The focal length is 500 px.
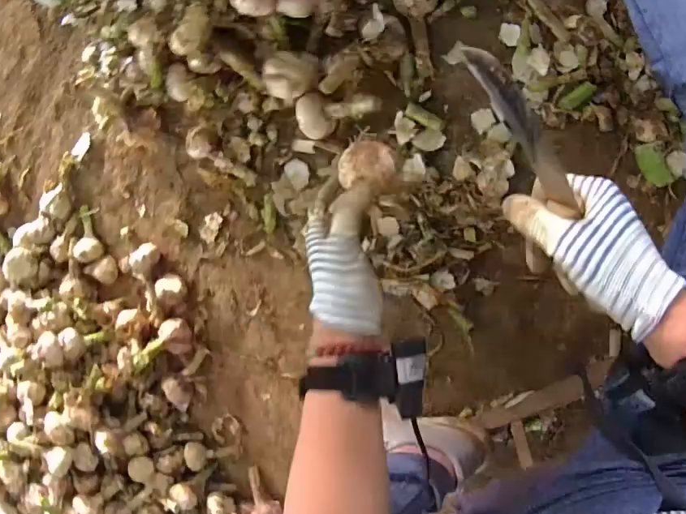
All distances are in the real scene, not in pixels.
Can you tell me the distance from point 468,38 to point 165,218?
493 mm

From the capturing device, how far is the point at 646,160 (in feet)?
1.69

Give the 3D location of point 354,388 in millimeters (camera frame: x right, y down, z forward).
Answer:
(10, 103, 384)

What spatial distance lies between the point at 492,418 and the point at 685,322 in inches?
15.75

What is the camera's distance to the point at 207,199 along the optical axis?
0.69 meters

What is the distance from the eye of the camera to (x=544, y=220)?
29.3cm

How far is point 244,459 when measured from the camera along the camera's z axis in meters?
0.76

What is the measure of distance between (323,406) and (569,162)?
42.3 cm

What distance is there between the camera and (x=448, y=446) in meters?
0.57

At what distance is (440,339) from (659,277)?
1.266ft

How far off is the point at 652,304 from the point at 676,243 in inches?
4.65

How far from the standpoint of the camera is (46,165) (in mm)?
761

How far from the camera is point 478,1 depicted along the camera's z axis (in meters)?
0.53

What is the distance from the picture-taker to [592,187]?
0.29m

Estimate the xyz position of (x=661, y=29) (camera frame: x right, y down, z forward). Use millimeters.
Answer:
(290, -209, 348)

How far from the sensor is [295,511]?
1.118 feet

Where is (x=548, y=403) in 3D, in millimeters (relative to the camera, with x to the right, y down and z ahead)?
(282, 197, 618)
